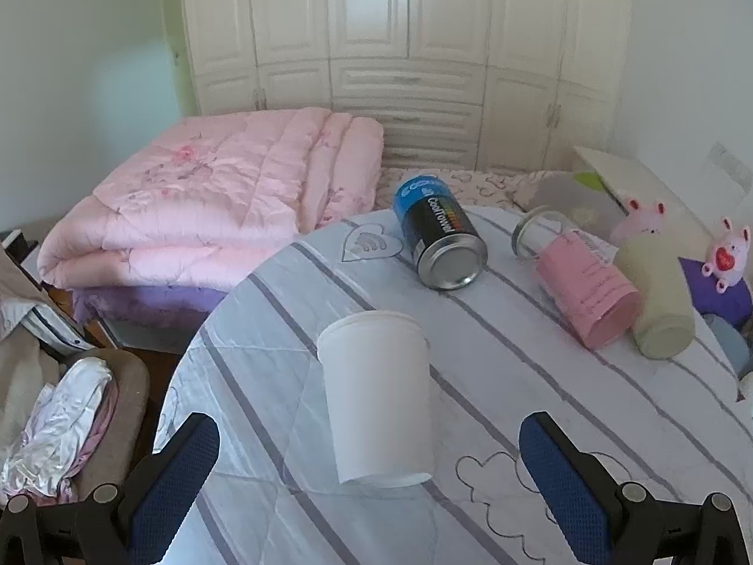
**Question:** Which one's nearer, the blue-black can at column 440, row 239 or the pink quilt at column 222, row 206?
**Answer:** The nearer one is the blue-black can.

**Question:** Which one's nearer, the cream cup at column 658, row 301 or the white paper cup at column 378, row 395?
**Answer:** The nearer one is the white paper cup.

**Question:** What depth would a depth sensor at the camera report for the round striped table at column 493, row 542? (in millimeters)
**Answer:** The depth is 169 millimeters.

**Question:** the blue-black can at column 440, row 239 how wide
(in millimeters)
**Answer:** Probably around 60 millimeters.

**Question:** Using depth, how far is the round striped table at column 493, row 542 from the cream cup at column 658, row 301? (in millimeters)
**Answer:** Roughly 233 millimeters.

